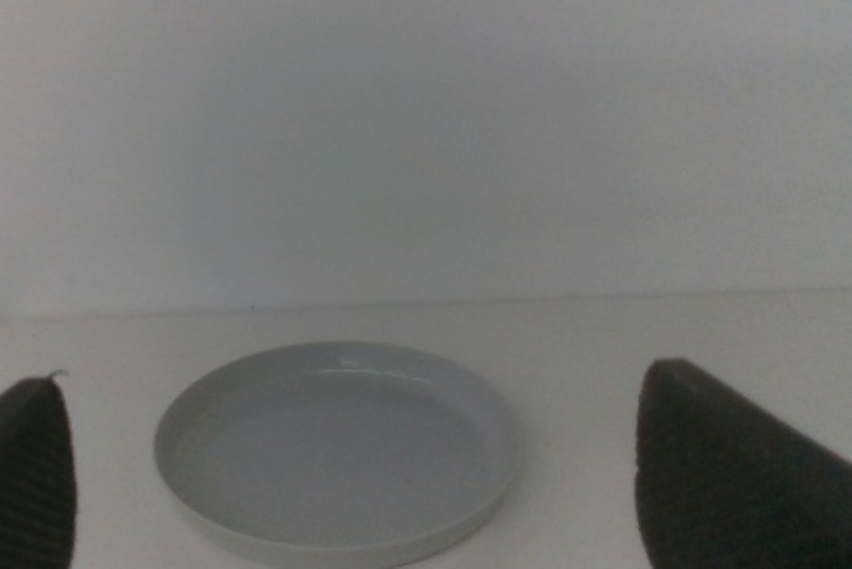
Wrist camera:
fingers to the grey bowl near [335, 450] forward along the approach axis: 29.9 cm
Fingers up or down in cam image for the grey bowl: Down
